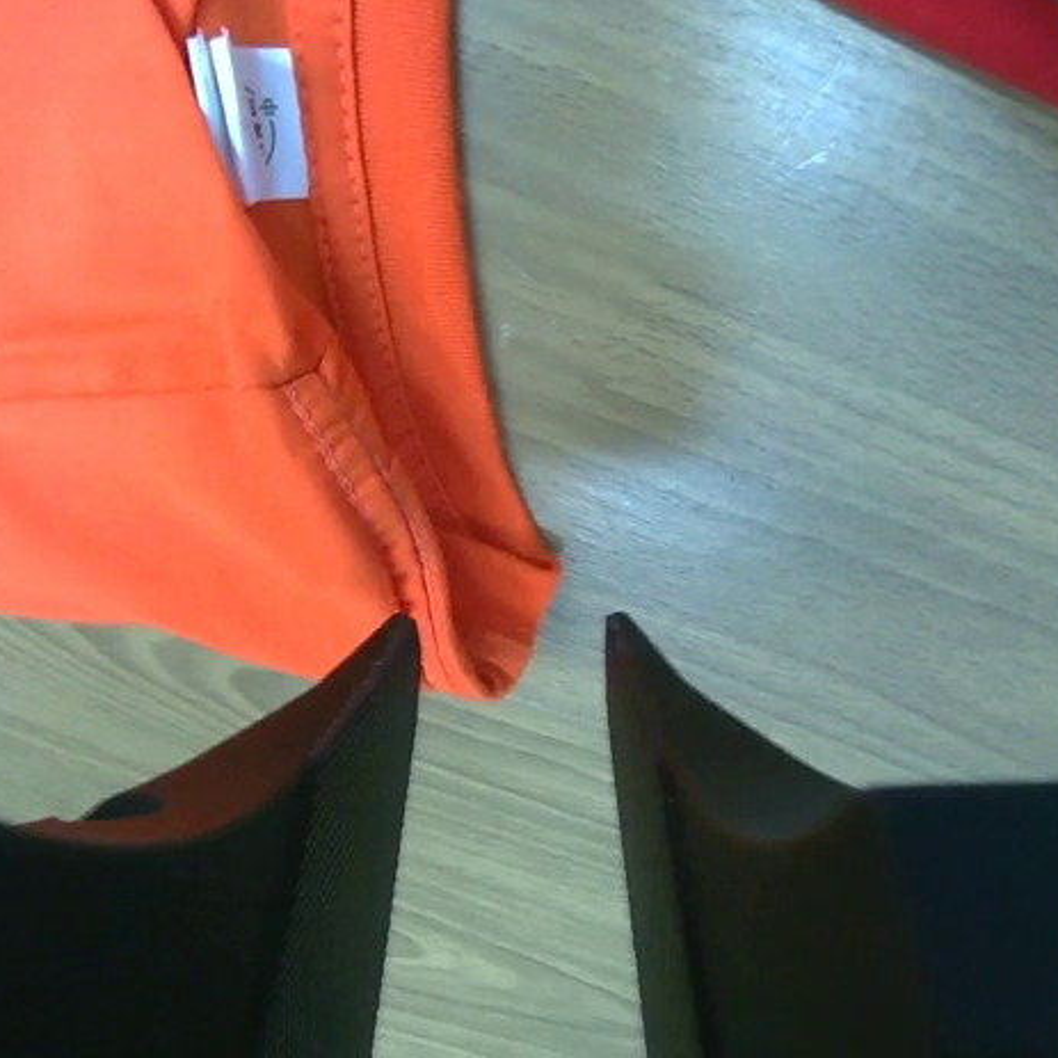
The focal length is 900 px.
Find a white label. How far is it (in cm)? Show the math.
Pixel: (245, 85)
Edges: (206, 122), (298, 108)
Size in pixels = √((298 − 206)² + (122 − 108)²) = 93 px
True size ≈ 1.7 cm
Distance = focal length × true size ÷ size in pixels = 900 × 1.7 ÷ 93 = 16.5 cm
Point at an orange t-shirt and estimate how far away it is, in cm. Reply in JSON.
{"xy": [113, 394], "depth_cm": 17.9}
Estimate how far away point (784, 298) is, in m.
0.173
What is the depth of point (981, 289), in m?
0.169
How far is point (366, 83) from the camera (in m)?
0.157
